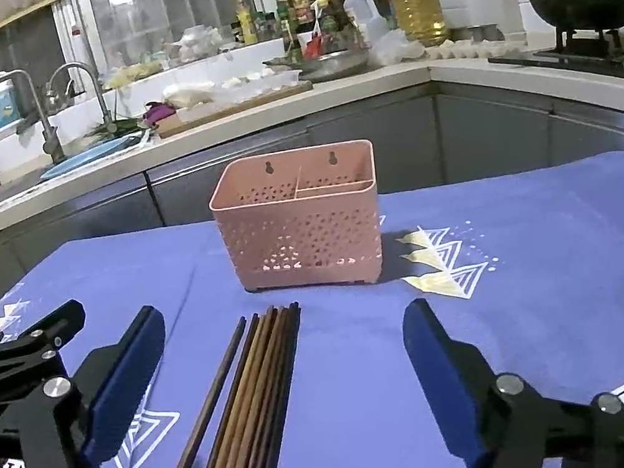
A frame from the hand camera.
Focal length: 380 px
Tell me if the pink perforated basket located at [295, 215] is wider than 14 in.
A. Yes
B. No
B.
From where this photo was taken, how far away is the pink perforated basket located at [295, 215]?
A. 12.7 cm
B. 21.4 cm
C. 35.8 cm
C.
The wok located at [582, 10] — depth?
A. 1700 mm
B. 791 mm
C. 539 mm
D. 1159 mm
C.
